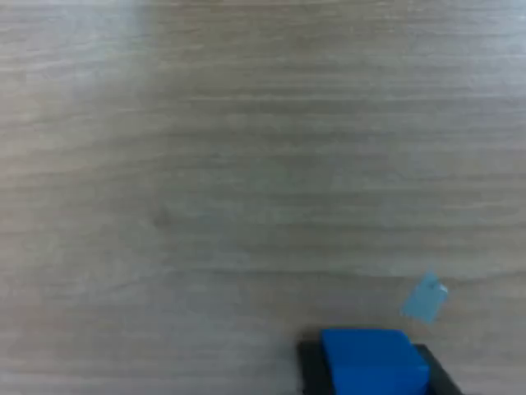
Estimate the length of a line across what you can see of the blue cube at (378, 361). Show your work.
Actual span ≈ 2.7 cm
Endpoints: (327, 361), (424, 361)
Span in pixels = 424 − 327 = 97 px
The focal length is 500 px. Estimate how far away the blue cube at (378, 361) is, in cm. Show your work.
Depth = focal length × actual span ÷ span in pixels = 500 × 2.7 ÷ 97 = 13.9 cm
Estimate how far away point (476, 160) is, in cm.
15.4
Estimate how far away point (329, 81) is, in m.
0.152
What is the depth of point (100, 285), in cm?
16.6
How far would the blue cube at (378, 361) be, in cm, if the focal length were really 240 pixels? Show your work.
Depth = focal length × actual span ÷ span in pixels = 240 × 2.7 ÷ 97 = 6.7 cm
